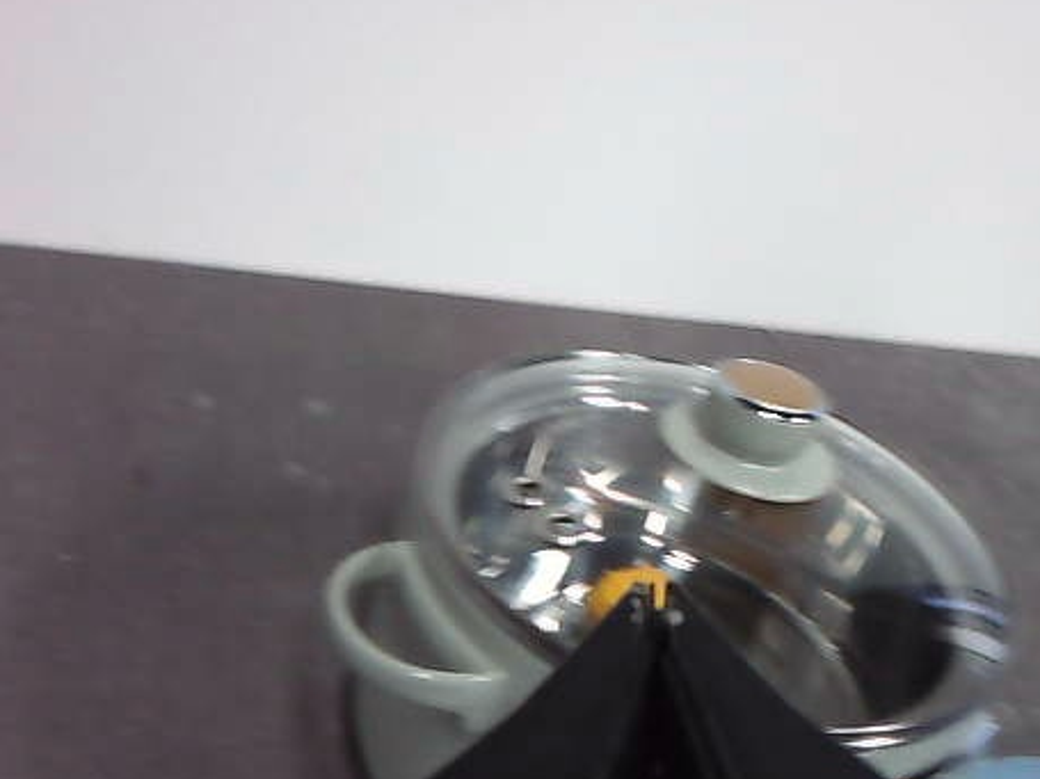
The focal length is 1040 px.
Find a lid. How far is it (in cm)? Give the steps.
Position in the image: (579, 474)
Endpoints: (425, 440), (1005, 608)
Apparent size = √((1005 - 425)² + (608 - 440)²) = 604 px
Real size ≈ 24.0 cm
Depth = focal length · real size / apparent size = 1040 · 24.0 / 604 = 41.3 cm
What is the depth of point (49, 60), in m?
0.671
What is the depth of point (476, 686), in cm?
31.7
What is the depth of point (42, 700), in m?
0.410
